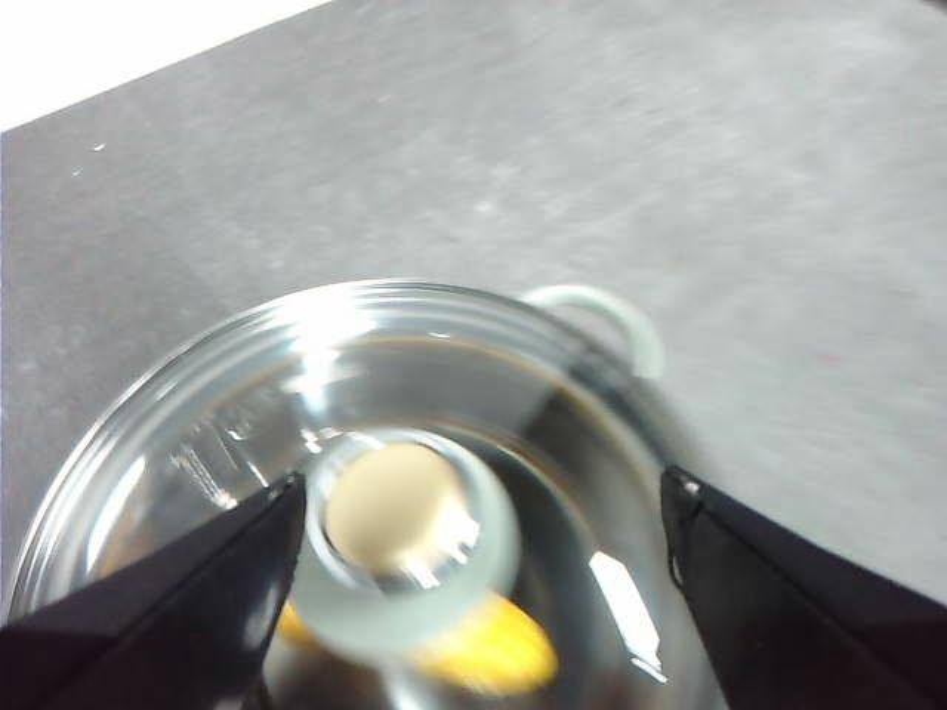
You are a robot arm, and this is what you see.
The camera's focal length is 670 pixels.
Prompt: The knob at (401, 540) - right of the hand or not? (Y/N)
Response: N

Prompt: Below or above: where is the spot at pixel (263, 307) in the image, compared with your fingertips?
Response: above

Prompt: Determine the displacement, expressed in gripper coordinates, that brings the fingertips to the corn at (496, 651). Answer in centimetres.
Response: 0.5 to the right, 13.7 down, 10.0 forward

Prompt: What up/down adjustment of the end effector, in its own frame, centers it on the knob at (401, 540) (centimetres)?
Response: 4.2 down

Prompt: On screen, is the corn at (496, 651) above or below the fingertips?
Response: below

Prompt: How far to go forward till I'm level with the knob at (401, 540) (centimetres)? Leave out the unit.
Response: 4.2

